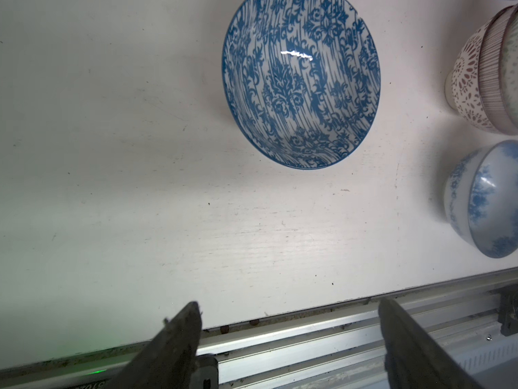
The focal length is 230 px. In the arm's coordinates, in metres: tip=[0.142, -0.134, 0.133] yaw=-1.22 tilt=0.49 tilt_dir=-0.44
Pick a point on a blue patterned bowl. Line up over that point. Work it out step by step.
Blue patterned bowl: pixel (301, 62)
Going straight down, the gripper lands at: (245, 222)
Gap right in the image ≈ 0.049 m
Gap up in the image ≈ 0.131 m
Image right, in the arm's axes = (cos(yaw), sin(yaw)) = (cos(-1.22), sin(-1.22)) = (0.344, -0.939)
Image up, in the arm's axes = (-sin(yaw), cos(yaw)) = (0.939, 0.344)
Move = gap right * image right + gap up * image up = 0.049 * (0.344, -0.939) + 0.131 * (0.939, 0.344) = (0.140, -0.001) m
Goal = tip + move = (0.142, -0.134) + (0.140, -0.001) = (0.282, -0.135) m
Distance to move = sqrt(0.140^2 + (-0.001)^2) = 0.140 m
Lined up to begin with (within 0.02 m)? 0.140 >= 0.02, so no
